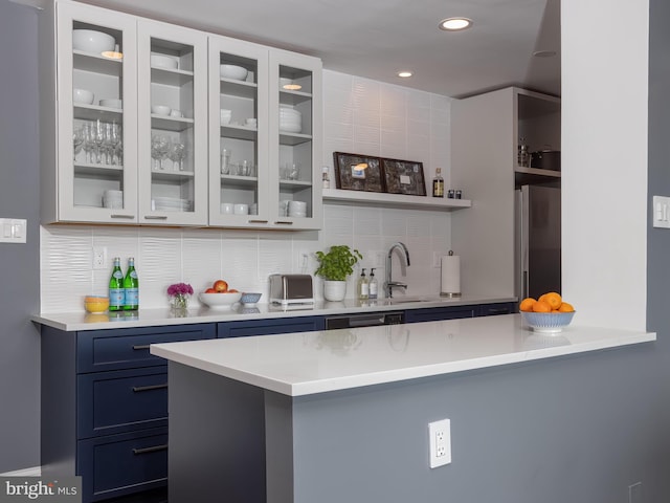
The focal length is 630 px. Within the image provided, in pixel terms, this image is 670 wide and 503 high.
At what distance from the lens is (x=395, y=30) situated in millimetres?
3482

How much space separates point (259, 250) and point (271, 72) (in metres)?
1.07

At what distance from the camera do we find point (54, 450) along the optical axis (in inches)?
117

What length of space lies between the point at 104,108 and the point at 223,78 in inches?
27.2

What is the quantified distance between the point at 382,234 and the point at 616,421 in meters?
2.62

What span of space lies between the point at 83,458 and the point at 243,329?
3.02 ft

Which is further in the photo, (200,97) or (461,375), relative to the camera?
(200,97)

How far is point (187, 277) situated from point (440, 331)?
192cm

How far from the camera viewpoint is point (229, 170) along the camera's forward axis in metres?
3.50

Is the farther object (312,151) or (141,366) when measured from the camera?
(312,151)

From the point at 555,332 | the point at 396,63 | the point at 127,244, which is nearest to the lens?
the point at 555,332

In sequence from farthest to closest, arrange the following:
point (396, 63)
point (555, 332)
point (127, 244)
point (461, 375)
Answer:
point (396, 63), point (127, 244), point (555, 332), point (461, 375)

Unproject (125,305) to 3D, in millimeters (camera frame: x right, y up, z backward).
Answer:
(-1090, -280, -3283)

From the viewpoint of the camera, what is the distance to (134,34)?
316cm

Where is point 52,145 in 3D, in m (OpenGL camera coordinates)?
(-1.34, 0.50, -3.00)

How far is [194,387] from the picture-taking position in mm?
1864

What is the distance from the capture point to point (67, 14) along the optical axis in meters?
2.98

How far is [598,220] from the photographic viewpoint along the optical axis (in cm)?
224

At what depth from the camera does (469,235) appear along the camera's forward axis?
4.83m

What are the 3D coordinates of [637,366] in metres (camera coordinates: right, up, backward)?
(1.04, -0.39, -2.17)

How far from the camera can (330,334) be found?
209cm

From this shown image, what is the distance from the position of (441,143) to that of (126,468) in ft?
10.7

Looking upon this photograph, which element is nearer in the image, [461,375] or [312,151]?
[461,375]
